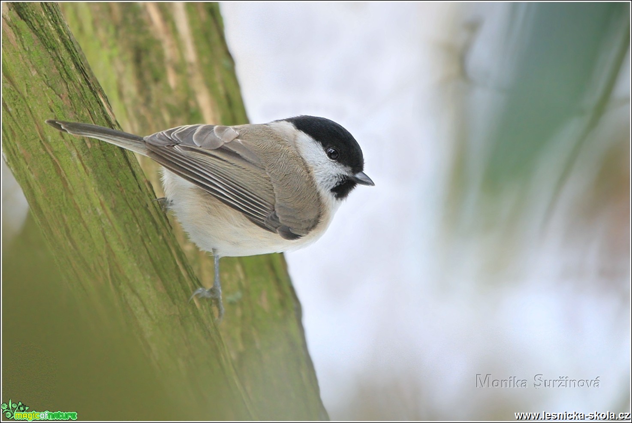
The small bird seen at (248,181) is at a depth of 209 mm.
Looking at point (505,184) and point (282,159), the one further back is point (282,159).
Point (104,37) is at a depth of 251 mm.
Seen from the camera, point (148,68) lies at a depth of 248 mm.
